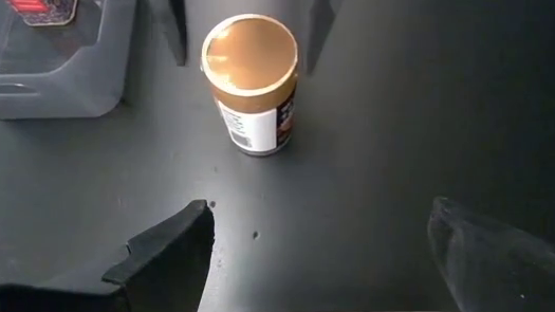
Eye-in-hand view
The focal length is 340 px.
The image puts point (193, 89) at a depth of 13.1 inches.
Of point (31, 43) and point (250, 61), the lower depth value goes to point (250, 61).
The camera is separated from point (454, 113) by 12.6 inches.
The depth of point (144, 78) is 13.3 inches.
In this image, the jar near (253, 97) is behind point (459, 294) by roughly 4.3 inches.
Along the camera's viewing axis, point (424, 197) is 11.5 inches out.
